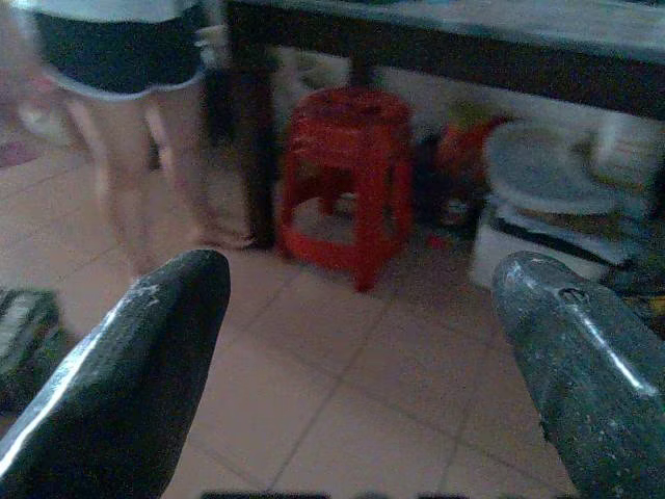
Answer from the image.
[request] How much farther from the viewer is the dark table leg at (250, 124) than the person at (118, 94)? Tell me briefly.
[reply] 17.0 cm farther.
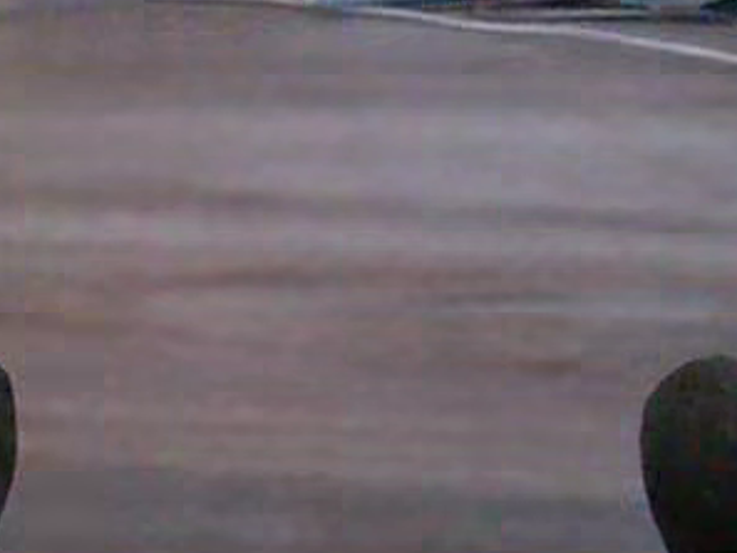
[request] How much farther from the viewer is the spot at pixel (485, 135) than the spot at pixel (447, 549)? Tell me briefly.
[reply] 16.3 cm farther.
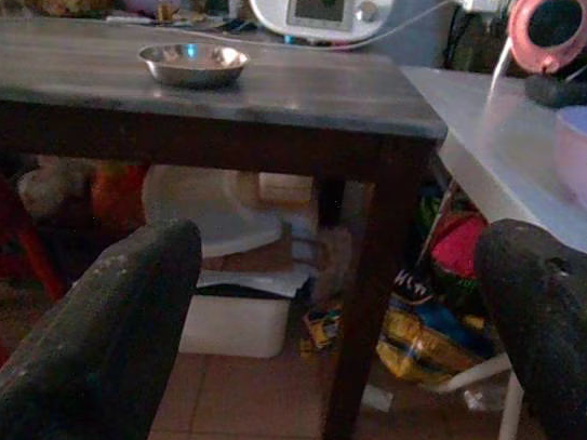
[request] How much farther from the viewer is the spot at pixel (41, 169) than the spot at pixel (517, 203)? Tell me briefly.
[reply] 63.4 cm farther.
